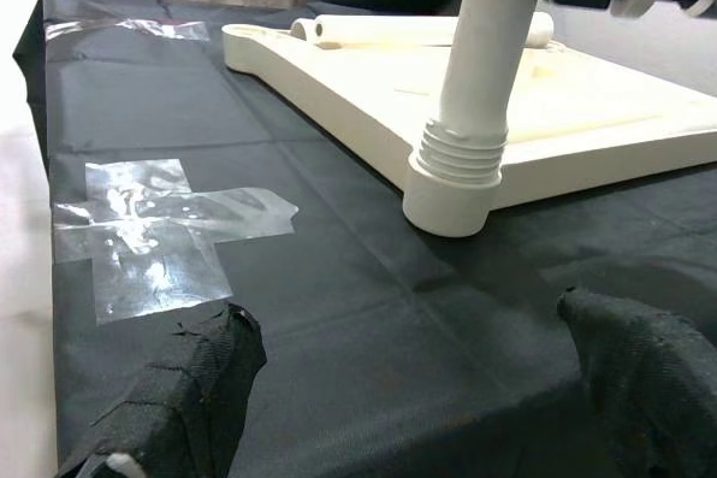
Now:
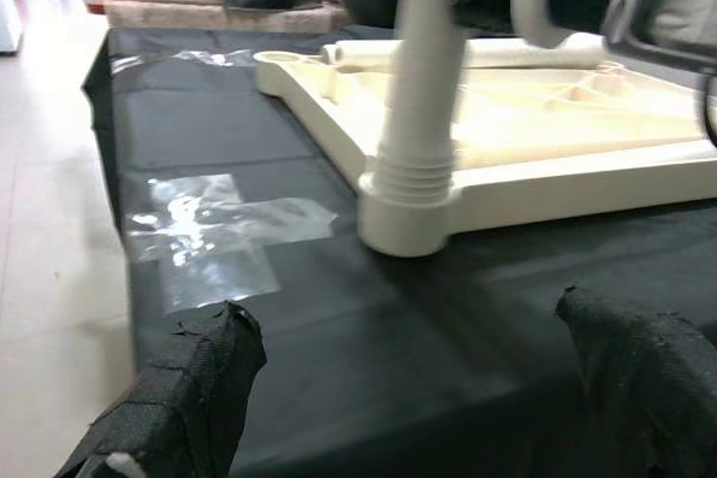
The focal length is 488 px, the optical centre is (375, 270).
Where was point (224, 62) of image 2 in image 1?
[174, 33]
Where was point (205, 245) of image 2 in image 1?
[147, 241]
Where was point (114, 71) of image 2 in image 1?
[48, 37]
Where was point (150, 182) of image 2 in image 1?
[87, 166]
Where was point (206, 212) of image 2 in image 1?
[150, 203]
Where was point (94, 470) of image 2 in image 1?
on the gripper
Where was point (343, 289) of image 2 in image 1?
[307, 294]
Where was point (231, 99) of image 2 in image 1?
[182, 74]
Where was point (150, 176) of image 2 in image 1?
[86, 159]
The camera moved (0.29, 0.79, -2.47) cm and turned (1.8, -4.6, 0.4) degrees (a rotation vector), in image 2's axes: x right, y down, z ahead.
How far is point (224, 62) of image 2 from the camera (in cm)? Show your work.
In image 1: (174, 33)
Lens distortion: small
With the camera's turn undone = (174, 33) rotated by (-1.8, 4.6, -0.4) degrees = (219, 59)
Disparity in x = 219 - 224 = -5 px, too small to triangulate
Depth ~ 58.0 cm
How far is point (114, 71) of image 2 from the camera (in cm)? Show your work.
In image 1: (48, 37)
Lens distortion: small
With the camera's turn undone = (48, 37) rotated by (-1.8, 4.6, -0.4) degrees = (105, 68)
Disparity in x = 105 - 114 = -9 px, too small to triangulate
Depth ~ 52.1 cm
